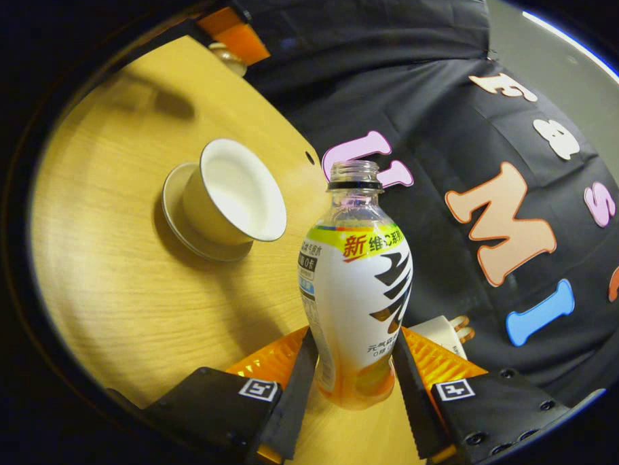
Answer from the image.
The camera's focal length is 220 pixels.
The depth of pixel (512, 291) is 42.9 cm.
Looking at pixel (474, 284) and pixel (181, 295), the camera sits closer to pixel (181, 295).
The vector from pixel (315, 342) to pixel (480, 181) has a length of 75.6 cm.
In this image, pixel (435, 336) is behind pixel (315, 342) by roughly 22.9 cm.
